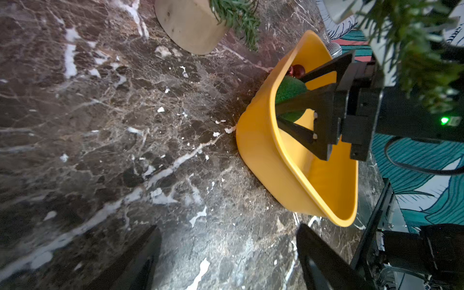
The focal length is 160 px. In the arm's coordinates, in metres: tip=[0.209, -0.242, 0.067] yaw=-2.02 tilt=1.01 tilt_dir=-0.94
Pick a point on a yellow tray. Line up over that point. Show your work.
Yellow tray: pixel (305, 190)
Spot straight below the gripper: (188, 225)
Offset right in the image: about 0.077 m
Offset up in the image: about 0.026 m
Image right, in the arm's axes = (cos(yaw), sin(yaw)) = (cos(-2.02), sin(-2.02)) = (-0.434, -0.901)
Image up, in the arm's axes = (-sin(yaw), cos(yaw)) = (0.901, -0.434)
Move = offset right * image right + offset up * image up = 0.077 * (-0.434, -0.901) + 0.026 * (0.901, -0.434) = (-0.010, -0.081) m
Goal = tip + move = (0.209, -0.242) + (-0.010, -0.081) = (0.199, -0.323) m
Distance to move = sqrt((-0.010)^2 + (-0.081)^2) = 0.082 m
Lined up already (within 0.02 m)? 0.082 >= 0.02, so no
